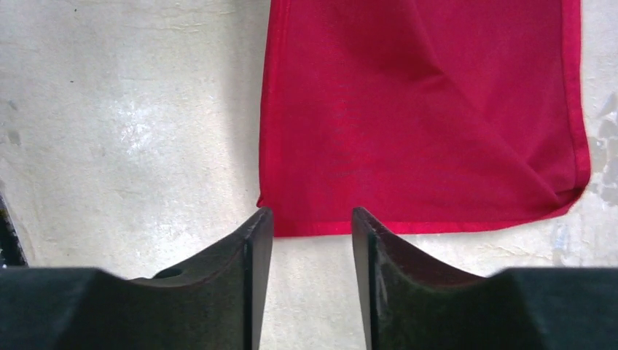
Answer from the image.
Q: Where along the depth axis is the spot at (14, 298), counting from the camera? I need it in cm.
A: Estimated at 3 centimetres.
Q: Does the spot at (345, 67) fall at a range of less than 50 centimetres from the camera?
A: Yes
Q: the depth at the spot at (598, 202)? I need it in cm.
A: Roughly 24 centimetres from the viewpoint.
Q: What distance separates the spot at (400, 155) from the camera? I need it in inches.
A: Looks like 9 inches.
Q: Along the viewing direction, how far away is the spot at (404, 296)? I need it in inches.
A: Roughly 3 inches.
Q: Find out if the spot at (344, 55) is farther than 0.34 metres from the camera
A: No
